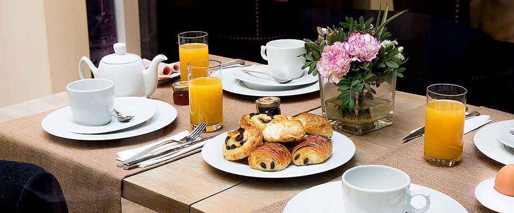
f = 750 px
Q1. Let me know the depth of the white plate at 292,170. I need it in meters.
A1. Approx. 1.172 meters.

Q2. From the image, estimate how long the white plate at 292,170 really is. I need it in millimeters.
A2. Approx. 238 millimeters.

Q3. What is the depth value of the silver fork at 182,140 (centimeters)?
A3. Approx. 132.1 centimeters.

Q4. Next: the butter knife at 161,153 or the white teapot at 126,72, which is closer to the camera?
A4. The butter knife.

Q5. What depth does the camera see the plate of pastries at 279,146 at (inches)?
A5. Approx. 47.1 inches.

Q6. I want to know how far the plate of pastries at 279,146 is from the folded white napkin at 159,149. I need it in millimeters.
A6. Approx. 225 millimeters.

